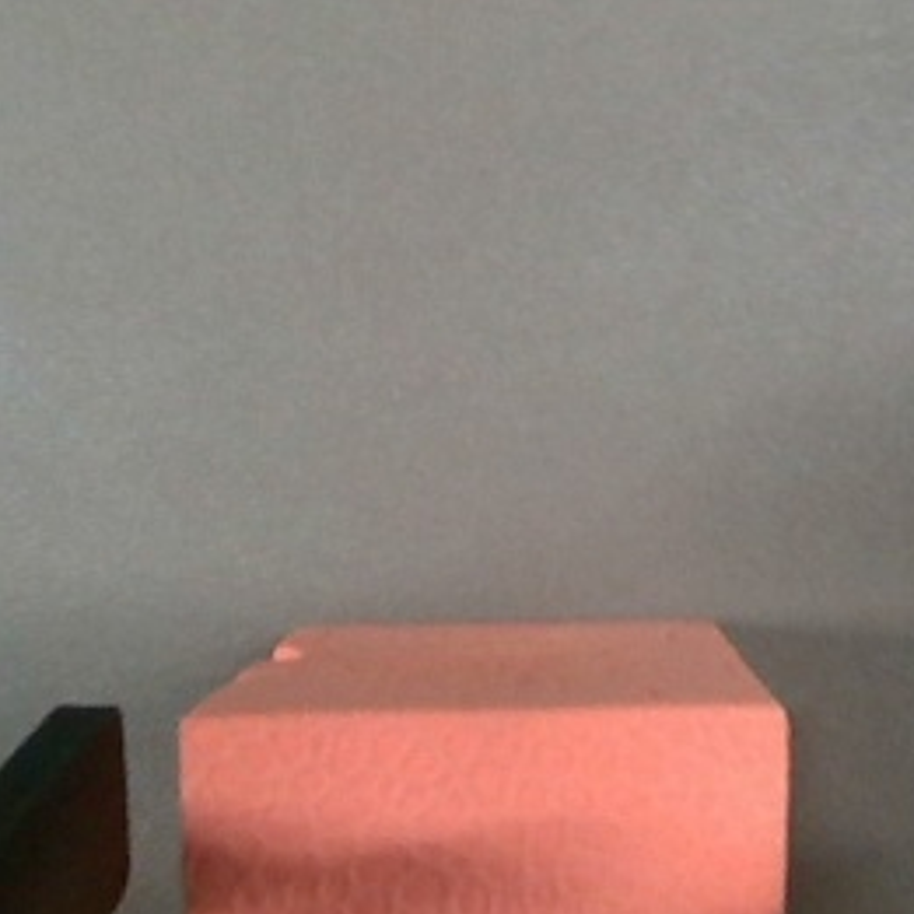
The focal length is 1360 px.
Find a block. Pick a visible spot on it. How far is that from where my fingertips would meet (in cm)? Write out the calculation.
Where the fingertips would meet: pixel (528, 797), depth ≈ 16.4 cm
Block: pixel (488, 849), depth ≈ 12.9 cm
Ahead = object depth - fingertip depth = 12.9 - 16.4 = -3.5 cm
Right of the fingertips ≈ -0.2 cm
Down from the fingertips ≈ -0.8 cm
Total distance = √(ahead² + right² + down²) = √((-3.5)² + (-0.2)² + (-0.8)²) = 3.6 cm
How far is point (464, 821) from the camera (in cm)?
13.0
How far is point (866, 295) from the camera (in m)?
0.191
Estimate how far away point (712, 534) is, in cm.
18.7
